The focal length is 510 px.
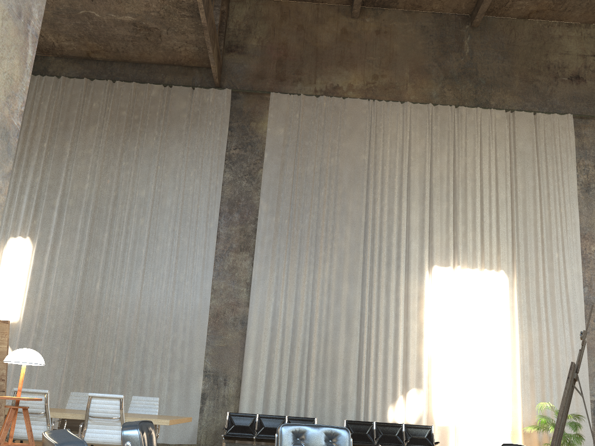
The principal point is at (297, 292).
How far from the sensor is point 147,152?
1238cm

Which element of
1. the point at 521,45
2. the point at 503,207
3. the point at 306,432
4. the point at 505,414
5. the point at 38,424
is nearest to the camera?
the point at 306,432

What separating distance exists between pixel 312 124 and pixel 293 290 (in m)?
4.22

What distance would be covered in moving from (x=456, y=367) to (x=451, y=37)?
28.6 feet

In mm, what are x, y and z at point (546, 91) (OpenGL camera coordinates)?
(6457, 5204, -13243)

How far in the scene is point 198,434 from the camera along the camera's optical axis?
36.6 ft

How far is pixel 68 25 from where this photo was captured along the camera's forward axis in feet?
39.1

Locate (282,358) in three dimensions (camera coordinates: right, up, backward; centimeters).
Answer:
(-33, -147, -1135)

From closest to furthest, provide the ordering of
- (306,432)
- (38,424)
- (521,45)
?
(306,432) → (38,424) → (521,45)

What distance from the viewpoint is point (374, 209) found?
12.2 metres

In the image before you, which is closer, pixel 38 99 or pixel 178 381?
pixel 178 381

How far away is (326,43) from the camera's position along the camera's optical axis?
43.9 ft

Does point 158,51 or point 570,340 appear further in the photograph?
point 158,51

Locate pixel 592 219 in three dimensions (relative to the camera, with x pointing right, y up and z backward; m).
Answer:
(7.23, 1.78, -12.50)

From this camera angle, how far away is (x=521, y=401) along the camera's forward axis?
1124cm

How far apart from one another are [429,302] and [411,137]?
415 cm

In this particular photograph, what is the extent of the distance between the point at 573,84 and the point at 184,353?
39.4 feet

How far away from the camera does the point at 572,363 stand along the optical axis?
428 centimetres

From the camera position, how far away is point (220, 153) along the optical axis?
12461 millimetres

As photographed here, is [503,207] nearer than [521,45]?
Yes

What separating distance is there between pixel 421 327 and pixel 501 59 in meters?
7.60

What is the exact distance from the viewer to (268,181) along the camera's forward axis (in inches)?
484

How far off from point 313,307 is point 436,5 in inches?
345
